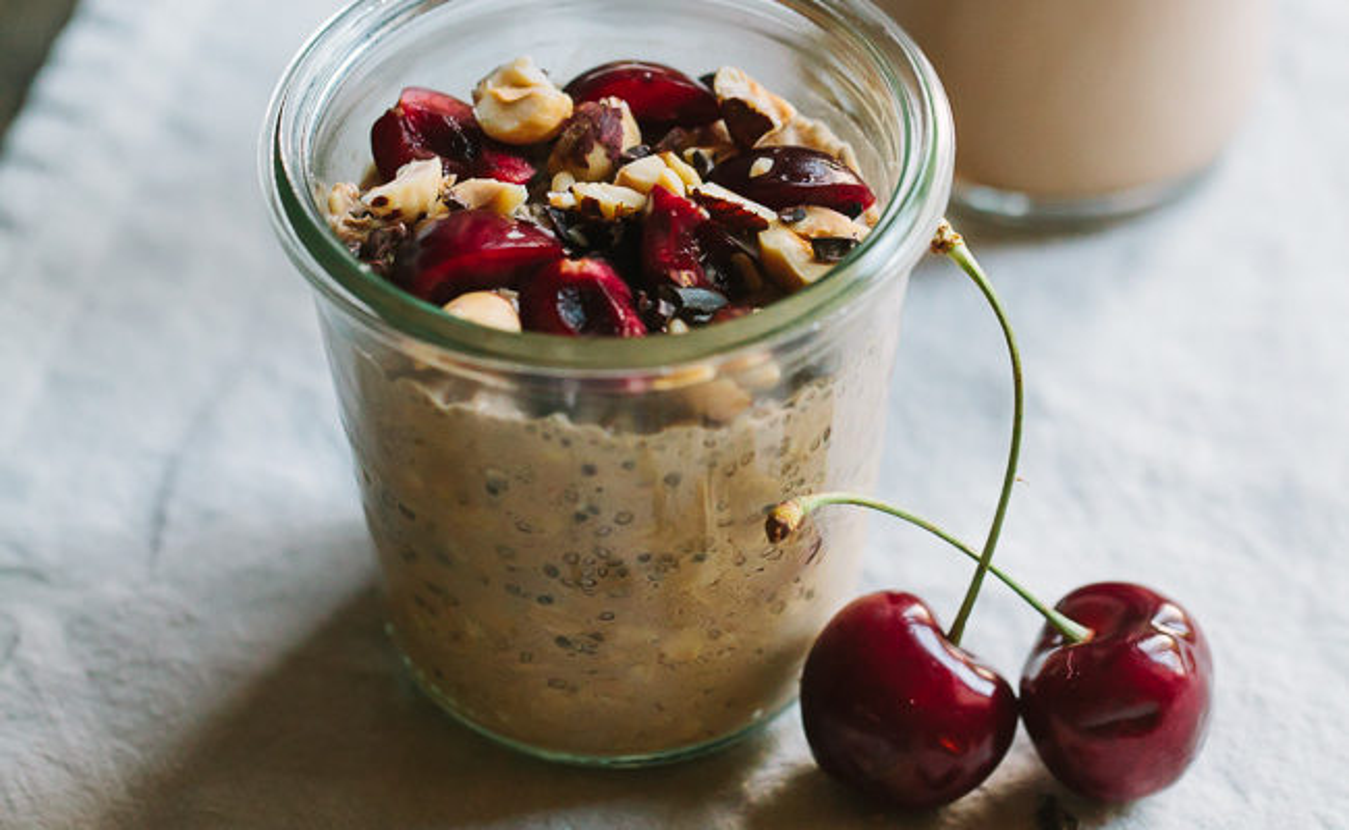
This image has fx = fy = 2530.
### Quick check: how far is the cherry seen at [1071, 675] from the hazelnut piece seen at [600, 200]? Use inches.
3.2

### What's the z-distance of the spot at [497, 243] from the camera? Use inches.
11.0

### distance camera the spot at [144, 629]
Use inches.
13.1

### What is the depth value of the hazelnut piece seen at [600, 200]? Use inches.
11.3

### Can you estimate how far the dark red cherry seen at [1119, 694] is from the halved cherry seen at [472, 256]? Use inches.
3.6

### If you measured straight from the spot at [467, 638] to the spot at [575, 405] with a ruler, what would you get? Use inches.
1.8

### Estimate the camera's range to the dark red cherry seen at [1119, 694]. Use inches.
11.8

